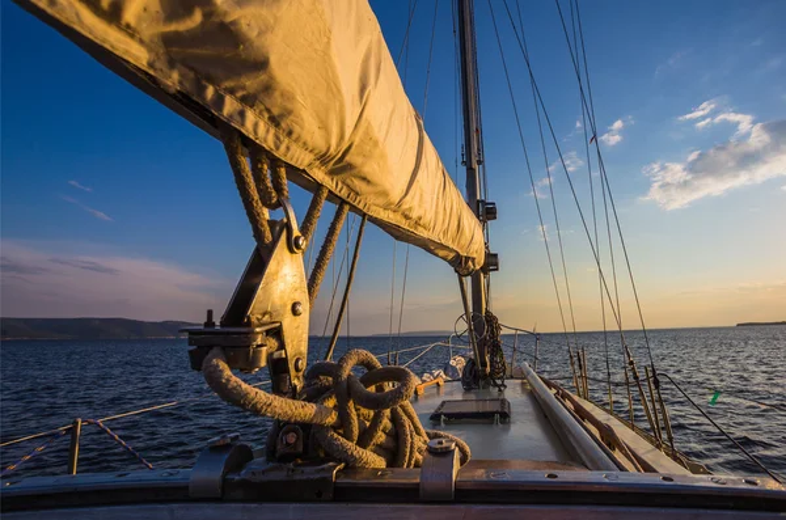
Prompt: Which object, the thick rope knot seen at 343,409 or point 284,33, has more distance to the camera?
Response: The thick rope knot seen at 343,409

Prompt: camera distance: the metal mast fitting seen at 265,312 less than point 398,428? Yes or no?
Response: Yes

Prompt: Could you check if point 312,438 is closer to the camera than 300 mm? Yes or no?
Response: No

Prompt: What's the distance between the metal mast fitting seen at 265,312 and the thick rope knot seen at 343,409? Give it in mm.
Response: 174 mm

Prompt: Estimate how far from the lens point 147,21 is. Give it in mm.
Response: 420 mm

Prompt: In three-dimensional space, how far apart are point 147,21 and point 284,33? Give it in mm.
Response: 133 mm

